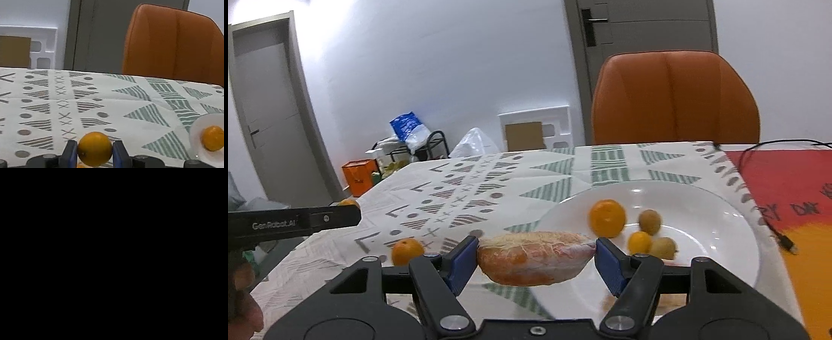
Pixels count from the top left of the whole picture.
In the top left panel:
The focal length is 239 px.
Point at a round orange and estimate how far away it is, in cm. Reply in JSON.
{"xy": [96, 149], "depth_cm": 14.1}
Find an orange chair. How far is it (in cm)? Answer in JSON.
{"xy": [178, 46], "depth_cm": 82.9}
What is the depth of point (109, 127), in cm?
36.0
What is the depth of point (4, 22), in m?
1.57
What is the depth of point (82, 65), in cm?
179.5
